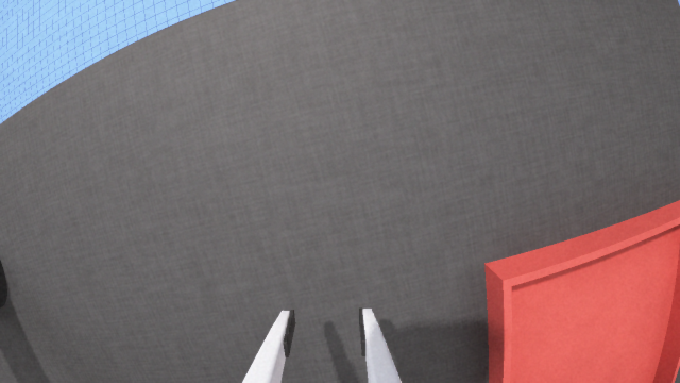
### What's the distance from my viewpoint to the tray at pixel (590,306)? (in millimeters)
About 219 millimeters.

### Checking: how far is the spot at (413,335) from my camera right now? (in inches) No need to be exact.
About 9 inches.

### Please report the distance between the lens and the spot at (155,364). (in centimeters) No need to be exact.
About 24 centimeters.

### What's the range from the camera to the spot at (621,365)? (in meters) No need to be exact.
About 0.23 meters.

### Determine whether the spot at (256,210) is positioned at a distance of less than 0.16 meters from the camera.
Nope.

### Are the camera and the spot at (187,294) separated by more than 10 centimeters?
Yep.

